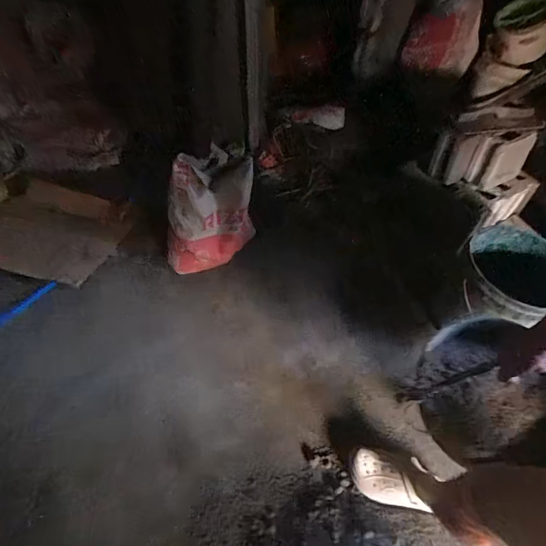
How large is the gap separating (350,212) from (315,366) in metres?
0.641

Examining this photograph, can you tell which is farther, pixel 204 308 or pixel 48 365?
pixel 204 308

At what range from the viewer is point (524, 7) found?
5.420ft

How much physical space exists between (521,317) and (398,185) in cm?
69.2

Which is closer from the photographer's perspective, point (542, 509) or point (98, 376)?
point (542, 509)

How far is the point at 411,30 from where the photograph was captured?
154.0cm

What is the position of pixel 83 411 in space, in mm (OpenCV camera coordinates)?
(-574, 418, 1132)

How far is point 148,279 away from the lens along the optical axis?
1.396 m

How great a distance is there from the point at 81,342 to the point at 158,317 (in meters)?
0.246

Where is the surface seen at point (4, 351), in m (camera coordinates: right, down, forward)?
(-0.784, 0.230, 1.096)

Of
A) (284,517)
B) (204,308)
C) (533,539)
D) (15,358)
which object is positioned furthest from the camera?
(204,308)

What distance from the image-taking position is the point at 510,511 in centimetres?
49.5

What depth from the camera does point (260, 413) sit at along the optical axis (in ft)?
3.737

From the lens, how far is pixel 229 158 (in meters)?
1.135

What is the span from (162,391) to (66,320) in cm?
37.7

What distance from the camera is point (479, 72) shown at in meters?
1.814

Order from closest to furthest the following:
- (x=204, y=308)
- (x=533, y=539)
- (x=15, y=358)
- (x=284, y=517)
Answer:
(x=533, y=539) < (x=284, y=517) < (x=15, y=358) < (x=204, y=308)

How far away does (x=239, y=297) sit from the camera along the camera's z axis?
1.430 metres

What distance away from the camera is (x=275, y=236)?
1.516m

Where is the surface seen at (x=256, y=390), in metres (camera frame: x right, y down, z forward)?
(-0.052, 0.372, 1.188)

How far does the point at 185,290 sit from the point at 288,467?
0.698 metres

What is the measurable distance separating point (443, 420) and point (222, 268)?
93.0 cm

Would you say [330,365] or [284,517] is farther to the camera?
[330,365]
